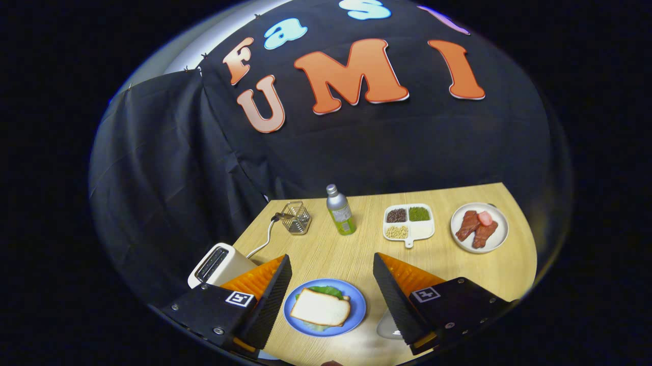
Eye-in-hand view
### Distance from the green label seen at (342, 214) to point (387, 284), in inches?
around 15.2 inches

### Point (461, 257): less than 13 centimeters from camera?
no

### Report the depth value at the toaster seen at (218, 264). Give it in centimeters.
around 33.5 centimeters

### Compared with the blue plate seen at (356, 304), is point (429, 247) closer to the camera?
no

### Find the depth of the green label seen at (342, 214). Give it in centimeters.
around 48.1 centimeters

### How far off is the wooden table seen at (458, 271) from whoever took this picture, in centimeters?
around 27.1 centimeters

